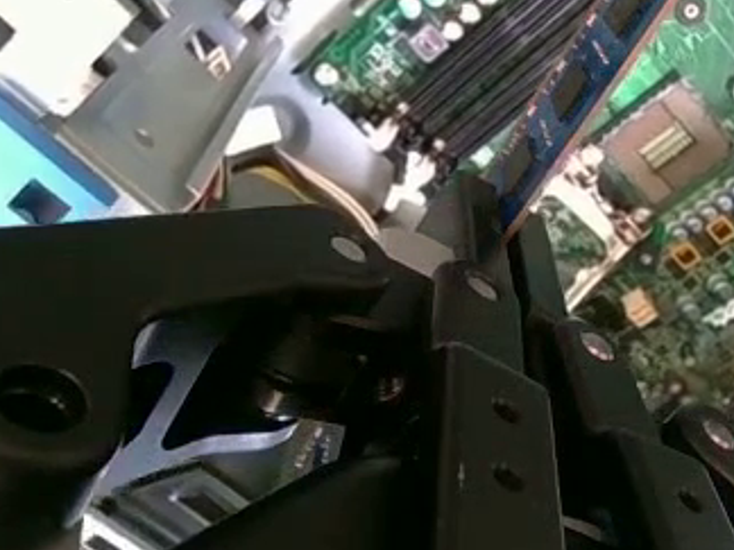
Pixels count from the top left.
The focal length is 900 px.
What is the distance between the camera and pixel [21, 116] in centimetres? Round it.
20 cm.

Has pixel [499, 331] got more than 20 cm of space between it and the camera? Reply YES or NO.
NO.

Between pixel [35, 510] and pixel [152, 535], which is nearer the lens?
Pixel [35, 510].

